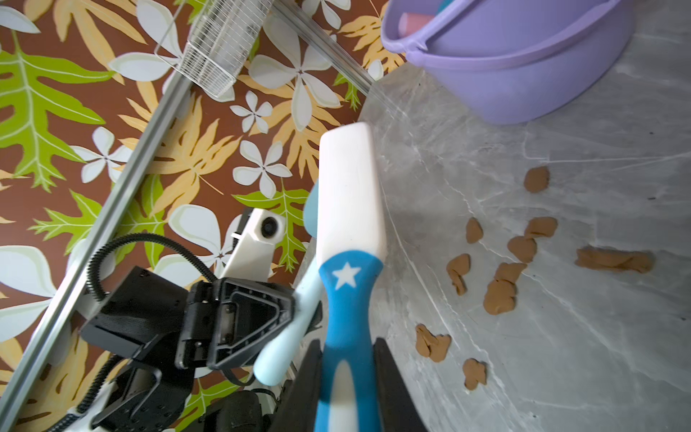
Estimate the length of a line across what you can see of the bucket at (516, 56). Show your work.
True size: about 20.2 cm
Opposite edges: (410, 62), (614, 62)
Size in pixels = 614 - 410 = 204 px
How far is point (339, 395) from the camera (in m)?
0.073
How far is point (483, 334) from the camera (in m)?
0.248
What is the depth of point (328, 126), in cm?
72.4
